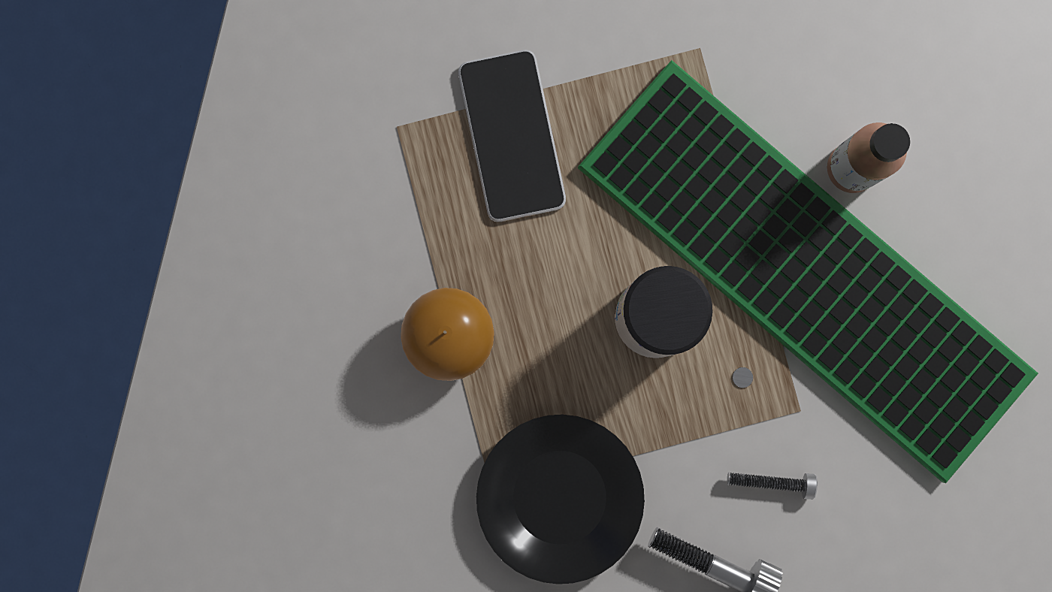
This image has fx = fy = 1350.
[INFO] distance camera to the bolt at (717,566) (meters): 1.2
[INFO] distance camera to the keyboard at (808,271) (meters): 1.2
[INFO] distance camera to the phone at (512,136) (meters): 1.2
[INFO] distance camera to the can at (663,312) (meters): 1.1
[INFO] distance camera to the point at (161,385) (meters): 1.2
